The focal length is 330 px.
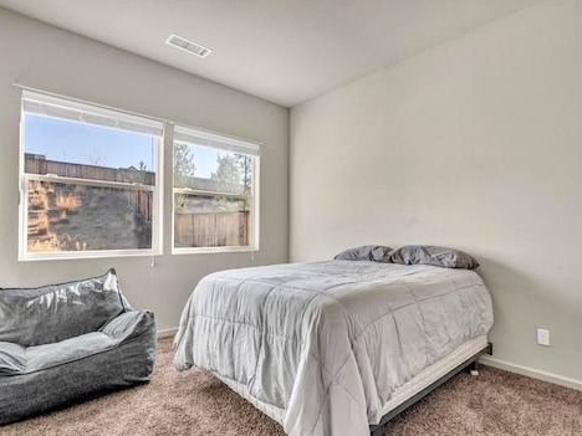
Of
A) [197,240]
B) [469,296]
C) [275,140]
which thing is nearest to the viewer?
[469,296]

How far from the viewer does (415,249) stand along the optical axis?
2781mm

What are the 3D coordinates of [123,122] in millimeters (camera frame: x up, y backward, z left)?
(885, -3226, 1553)

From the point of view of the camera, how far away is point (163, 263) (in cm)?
342

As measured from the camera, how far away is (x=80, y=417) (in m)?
1.89

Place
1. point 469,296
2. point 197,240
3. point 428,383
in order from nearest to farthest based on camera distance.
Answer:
point 428,383, point 469,296, point 197,240

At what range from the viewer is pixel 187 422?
5.99ft

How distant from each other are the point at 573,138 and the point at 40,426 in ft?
12.2

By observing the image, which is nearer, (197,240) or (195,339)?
(195,339)

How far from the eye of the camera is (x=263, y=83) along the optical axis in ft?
12.6

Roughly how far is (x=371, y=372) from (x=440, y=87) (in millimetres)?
2617

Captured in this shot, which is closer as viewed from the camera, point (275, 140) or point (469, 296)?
point (469, 296)

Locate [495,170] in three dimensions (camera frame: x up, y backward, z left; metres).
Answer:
(0.37, -2.59, -1.63)

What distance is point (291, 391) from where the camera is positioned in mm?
1522

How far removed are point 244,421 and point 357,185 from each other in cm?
257

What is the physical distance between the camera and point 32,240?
2789mm

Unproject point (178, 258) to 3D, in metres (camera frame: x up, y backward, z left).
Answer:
(-0.44, -3.52, 1.17)

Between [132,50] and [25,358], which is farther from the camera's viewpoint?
[132,50]

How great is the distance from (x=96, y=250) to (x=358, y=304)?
2582mm

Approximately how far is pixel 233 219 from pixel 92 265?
5.07ft

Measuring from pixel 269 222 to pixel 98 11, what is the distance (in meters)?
2.59

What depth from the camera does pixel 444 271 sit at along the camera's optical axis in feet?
7.71

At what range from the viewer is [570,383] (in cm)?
216
